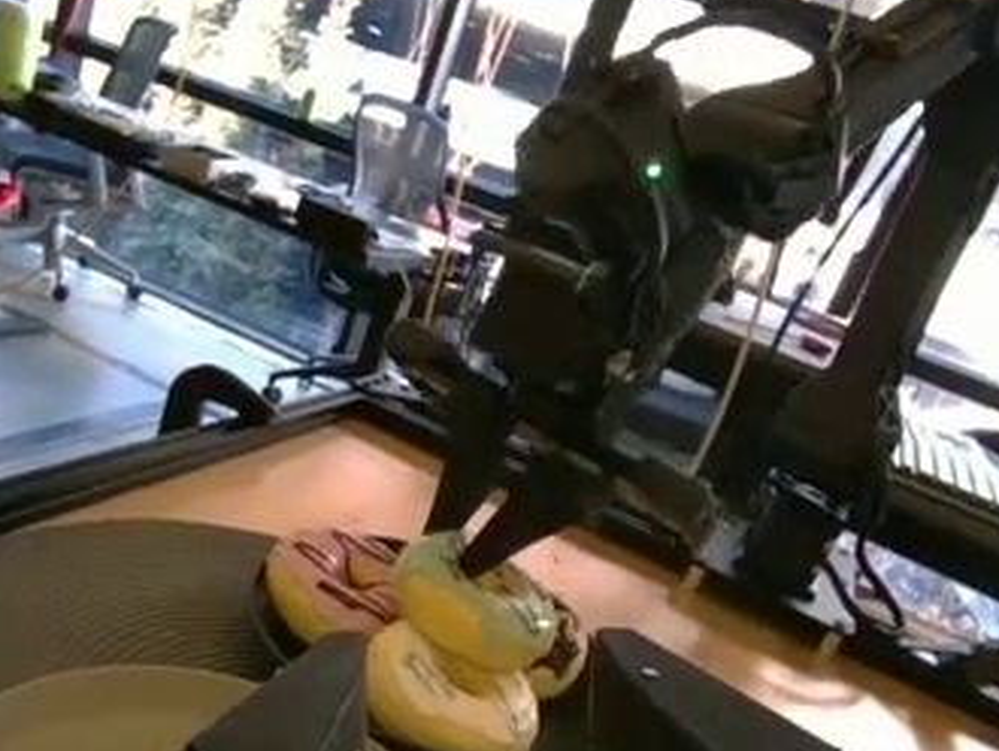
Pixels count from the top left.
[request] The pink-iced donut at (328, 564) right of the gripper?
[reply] No
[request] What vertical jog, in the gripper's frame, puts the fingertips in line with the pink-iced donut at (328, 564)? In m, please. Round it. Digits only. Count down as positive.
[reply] 0.13
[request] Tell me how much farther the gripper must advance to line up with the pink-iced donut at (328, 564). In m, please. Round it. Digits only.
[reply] 0.35
